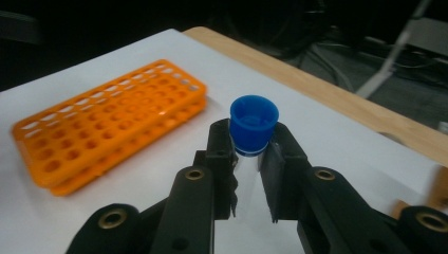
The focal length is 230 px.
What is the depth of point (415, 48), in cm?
165.7
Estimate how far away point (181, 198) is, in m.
0.061
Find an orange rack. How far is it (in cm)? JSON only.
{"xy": [78, 138], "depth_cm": 28.4}
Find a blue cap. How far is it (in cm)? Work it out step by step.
Position in the image: (254, 112)
Endpoints: (252, 156), (255, 96)
Apparent size = √((255 - 252)² + (156 - 96)²) = 60 px
Real size ≈ 2.3 cm
Distance from the camera = focal length × real size / apparent size = 230 × 2.3 / 60 = 8.8 cm
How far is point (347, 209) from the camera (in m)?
0.056
